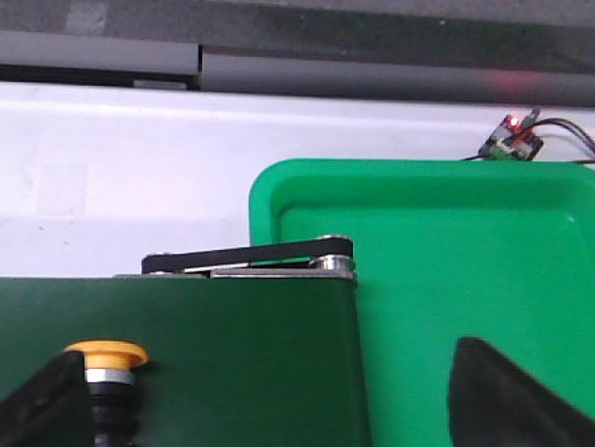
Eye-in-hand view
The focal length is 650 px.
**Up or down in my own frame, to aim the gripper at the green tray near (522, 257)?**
down

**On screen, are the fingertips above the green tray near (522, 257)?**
no

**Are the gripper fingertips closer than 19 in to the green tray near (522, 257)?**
yes

